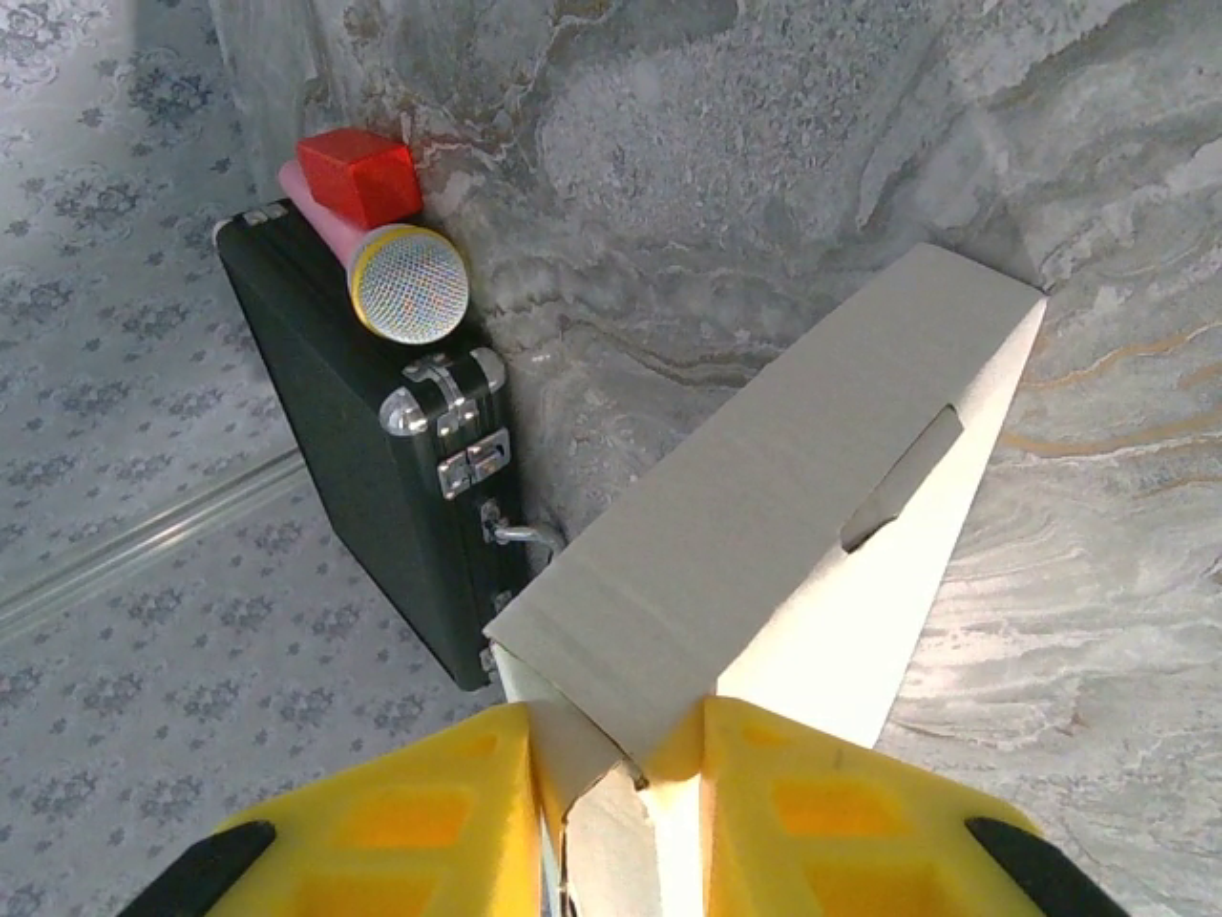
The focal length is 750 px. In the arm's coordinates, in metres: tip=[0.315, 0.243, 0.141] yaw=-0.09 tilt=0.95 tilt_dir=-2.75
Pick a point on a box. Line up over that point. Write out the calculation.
Box: pixel (804, 499)
Spot straight below the gripper: (733, 649)
Error right in the picture ~ -0.009 m, ignoring height (the point only appears right of the landing spot because of the viewpoint)
Error up in the picture ~ 0.005 m
Picture right, in the arm's axes = (cos(yaw), sin(yaw)) = (cos(-0.09), sin(-0.09)) = (0.996, -0.090)
Picture up, in the arm's axes = (-sin(yaw), cos(yaw)) = (0.090, 0.996)
Move = error right * picture right + error up * picture up = -0.009 * (0.996, -0.090) + 0.005 * (0.090, 0.996) = (-0.009, 0.006) m
Goal = tip + move = (0.315, 0.243) + (-0.009, 0.006) = (0.306, 0.249) m
Distance to move = sqrt((-0.009)**2 + 0.006**2) = 0.011 m
Lined up already (within 0.02 m)? 0.011 < 0.02, so yes
